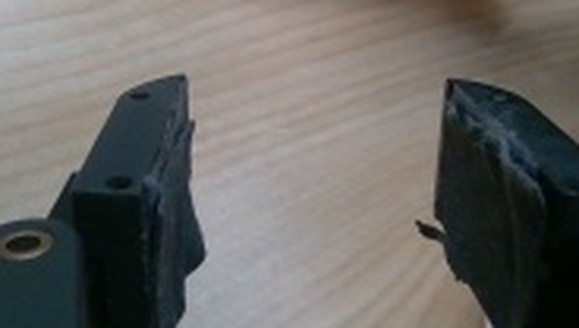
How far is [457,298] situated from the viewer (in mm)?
150

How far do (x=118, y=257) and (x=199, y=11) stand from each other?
0.117 meters

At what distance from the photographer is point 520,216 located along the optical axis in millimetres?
77

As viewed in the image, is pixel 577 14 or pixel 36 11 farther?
pixel 577 14

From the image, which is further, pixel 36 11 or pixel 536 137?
pixel 36 11

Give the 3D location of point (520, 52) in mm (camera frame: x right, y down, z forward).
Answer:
(73, -36, 219)

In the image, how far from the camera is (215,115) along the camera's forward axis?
0.158m

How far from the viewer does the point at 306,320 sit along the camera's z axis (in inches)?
5.28

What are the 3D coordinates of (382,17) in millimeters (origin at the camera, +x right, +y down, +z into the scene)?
(28, -44, 205)

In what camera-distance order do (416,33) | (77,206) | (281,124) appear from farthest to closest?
(416,33)
(281,124)
(77,206)

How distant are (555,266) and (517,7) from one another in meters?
0.182

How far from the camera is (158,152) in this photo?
0.080 m

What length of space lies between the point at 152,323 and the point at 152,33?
0.346ft

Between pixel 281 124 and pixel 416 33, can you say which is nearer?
pixel 281 124

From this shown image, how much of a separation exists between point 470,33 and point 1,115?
14.4 centimetres

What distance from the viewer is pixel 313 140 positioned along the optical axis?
16.4 centimetres

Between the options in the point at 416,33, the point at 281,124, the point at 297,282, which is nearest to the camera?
the point at 297,282

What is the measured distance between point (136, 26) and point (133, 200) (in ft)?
0.346

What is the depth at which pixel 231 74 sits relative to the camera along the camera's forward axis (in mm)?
168

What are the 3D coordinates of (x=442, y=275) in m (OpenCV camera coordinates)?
(0.033, 0.024, 0.152)

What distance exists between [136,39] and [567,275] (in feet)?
0.393

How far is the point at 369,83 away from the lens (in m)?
0.184

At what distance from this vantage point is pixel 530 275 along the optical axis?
0.076m
